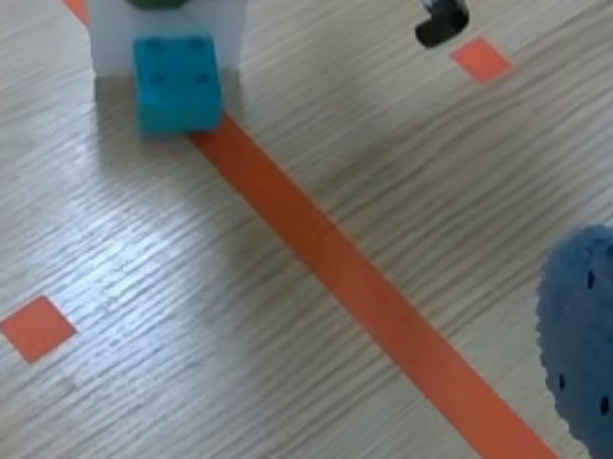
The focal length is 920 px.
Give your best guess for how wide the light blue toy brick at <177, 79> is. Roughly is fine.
Roughly 3 cm.
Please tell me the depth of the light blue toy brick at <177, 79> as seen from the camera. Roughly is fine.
Roughly 35 cm.
